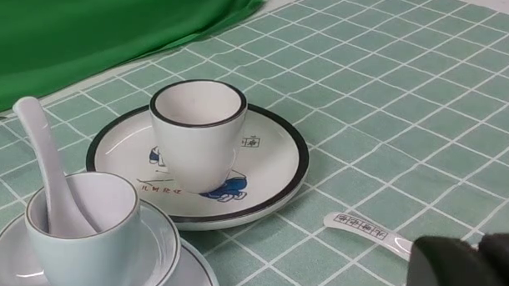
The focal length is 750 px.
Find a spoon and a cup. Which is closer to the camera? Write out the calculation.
Spoon: pixel (69, 223), depth ≈ 50.5 cm
Cup: pixel (199, 105), depth ≈ 62.0 cm
Compare the depths: 50.5 < 62.0
Closer: spoon
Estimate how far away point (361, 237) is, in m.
0.57
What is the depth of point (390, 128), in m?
0.71
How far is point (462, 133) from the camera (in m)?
0.69
